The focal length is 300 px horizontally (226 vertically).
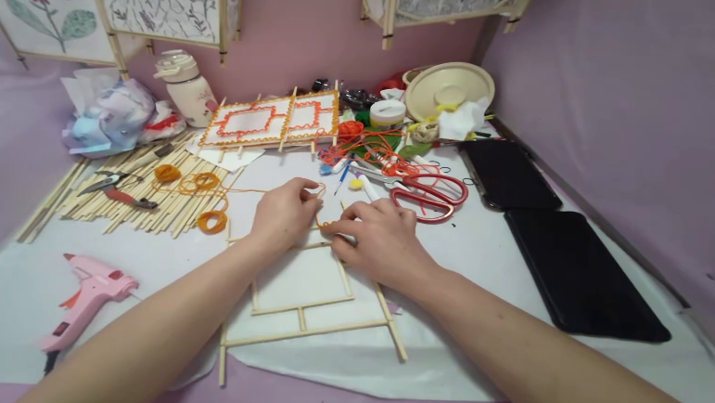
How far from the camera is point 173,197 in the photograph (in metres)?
0.41

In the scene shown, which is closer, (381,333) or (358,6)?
(381,333)

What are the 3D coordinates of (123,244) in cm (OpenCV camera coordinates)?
(-32.4, 8.3, 35.8)

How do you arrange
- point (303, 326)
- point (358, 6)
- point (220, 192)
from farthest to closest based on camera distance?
point (358, 6), point (220, 192), point (303, 326)

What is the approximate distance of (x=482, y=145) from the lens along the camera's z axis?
20.39 inches

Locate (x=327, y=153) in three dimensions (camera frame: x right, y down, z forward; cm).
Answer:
(-5.0, -10.2, 47.3)

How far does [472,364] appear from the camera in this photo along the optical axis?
0.29 m

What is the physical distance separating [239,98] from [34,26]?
351mm

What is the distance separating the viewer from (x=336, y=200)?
0.42m

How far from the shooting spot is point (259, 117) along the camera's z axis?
50.3 centimetres

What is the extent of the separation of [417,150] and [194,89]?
427mm

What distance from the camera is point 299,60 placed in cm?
54.3

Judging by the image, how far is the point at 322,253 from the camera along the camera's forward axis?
1.189 ft

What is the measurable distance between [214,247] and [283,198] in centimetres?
13.6

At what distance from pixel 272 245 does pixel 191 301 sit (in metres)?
0.10

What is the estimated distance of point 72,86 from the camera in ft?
1.22

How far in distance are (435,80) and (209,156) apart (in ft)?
1.40

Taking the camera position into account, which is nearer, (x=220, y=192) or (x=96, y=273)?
(x=96, y=273)

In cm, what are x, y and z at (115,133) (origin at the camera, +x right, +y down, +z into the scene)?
(-42.6, -15.9, 43.2)

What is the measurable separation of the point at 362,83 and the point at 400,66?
0.08 m

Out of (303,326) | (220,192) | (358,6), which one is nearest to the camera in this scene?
(303,326)

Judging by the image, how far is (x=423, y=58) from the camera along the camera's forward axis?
57.9cm

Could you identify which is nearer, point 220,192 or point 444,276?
point 444,276
